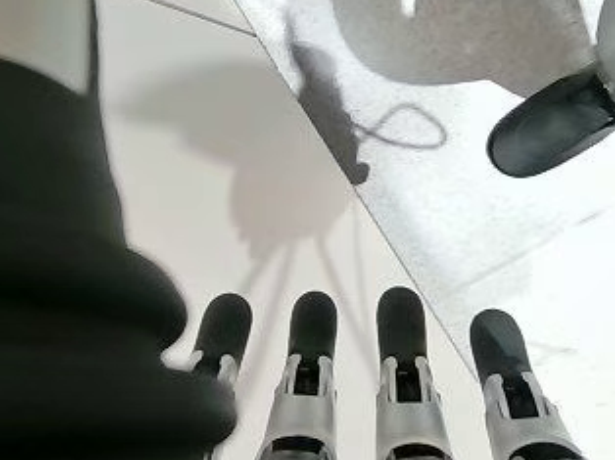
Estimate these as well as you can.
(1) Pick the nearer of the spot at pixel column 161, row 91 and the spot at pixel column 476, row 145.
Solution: The spot at pixel column 161, row 91
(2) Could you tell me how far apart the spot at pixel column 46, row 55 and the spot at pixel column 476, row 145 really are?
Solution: 50.6 centimetres
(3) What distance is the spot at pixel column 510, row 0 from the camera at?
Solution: 50.8 centimetres
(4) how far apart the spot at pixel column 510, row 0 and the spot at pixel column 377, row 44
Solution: 12.1 centimetres
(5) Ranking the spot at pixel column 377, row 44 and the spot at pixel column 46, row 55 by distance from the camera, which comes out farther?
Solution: The spot at pixel column 377, row 44
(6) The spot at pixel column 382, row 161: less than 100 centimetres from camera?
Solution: Yep
